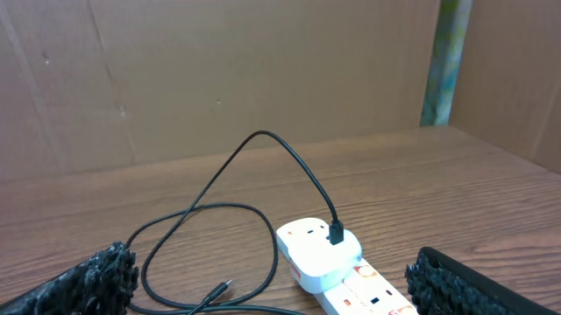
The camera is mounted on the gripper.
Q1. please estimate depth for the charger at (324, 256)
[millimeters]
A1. 262 millimetres

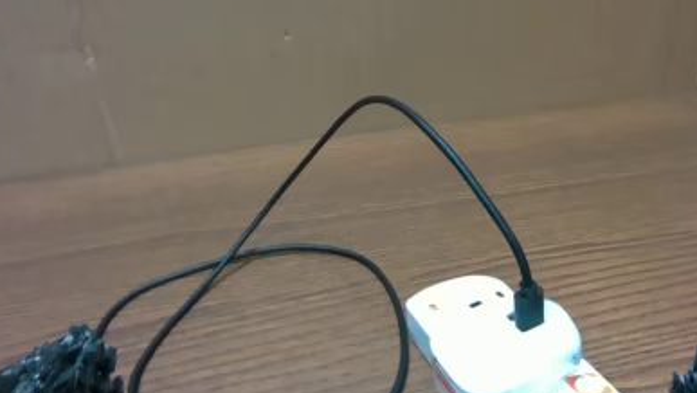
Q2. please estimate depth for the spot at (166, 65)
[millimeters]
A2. 585 millimetres

